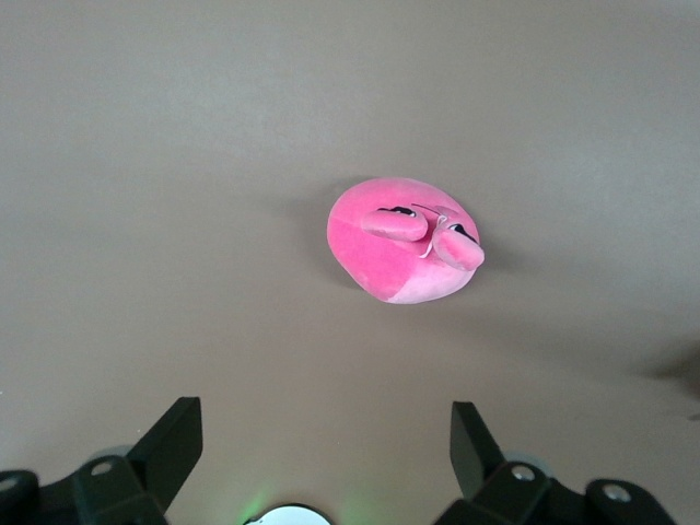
camera to point (443, 335) distance pls 60.7 centimeters
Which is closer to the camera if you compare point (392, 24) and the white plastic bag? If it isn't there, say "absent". absent
Could you estimate how far point (143, 276) is from the camera? 62.1 centimeters
